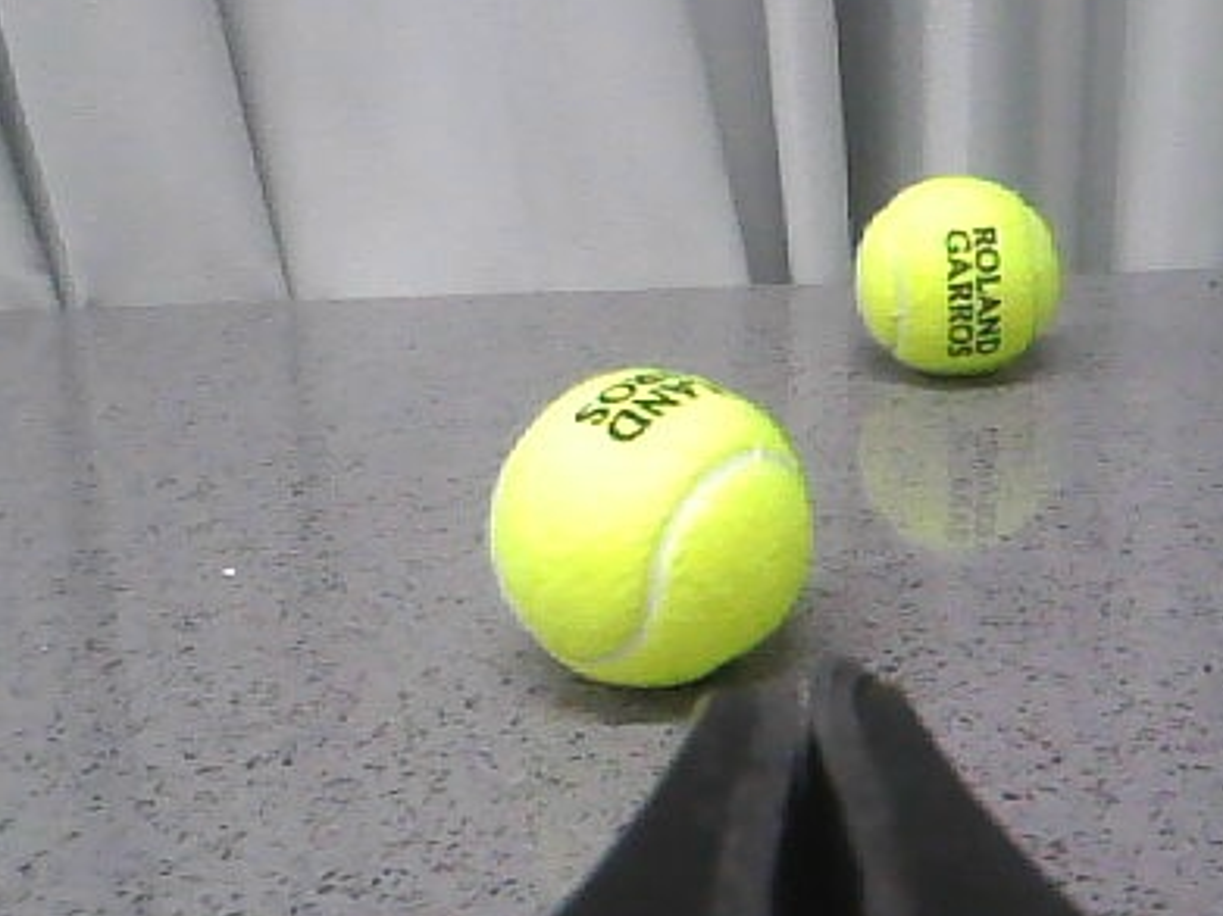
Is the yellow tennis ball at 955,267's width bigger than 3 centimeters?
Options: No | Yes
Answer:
Yes
